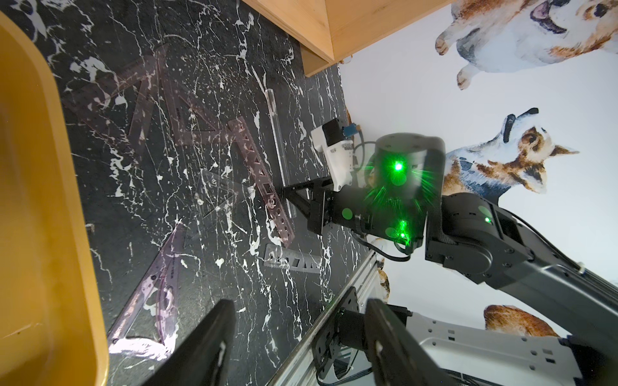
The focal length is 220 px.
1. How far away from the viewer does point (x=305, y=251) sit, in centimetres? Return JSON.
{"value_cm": 41.0}
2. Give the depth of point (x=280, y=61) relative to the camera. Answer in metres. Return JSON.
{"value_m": 0.412}
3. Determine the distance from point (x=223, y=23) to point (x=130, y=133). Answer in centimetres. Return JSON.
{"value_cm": 21.1}
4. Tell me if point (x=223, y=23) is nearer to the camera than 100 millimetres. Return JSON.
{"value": false}
